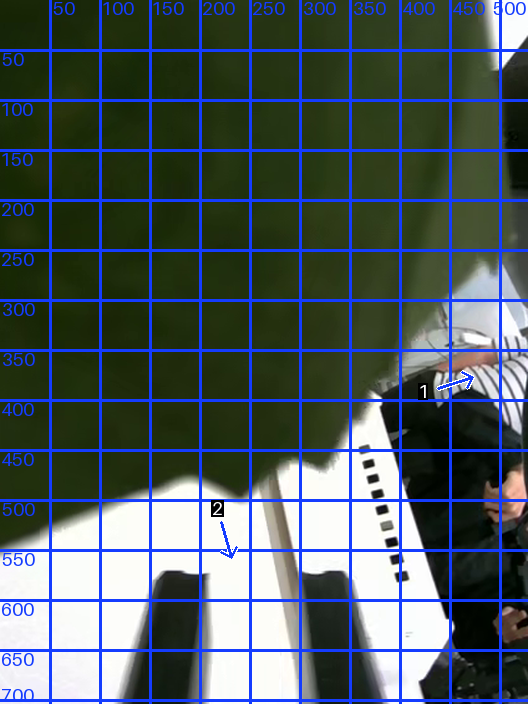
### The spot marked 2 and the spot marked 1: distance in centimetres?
223.8 cm

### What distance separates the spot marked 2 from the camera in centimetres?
49.1 cm

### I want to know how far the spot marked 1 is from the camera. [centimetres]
245.3 cm

